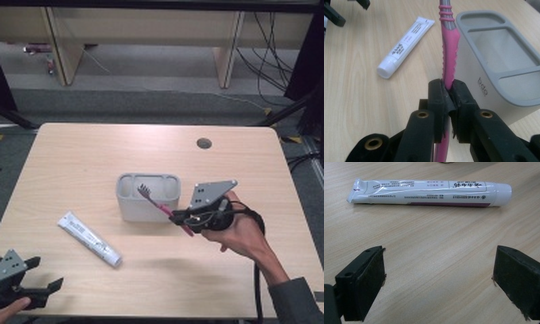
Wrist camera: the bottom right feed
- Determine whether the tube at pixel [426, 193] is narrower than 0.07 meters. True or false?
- true
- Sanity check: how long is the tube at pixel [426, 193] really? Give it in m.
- around 0.200 meters
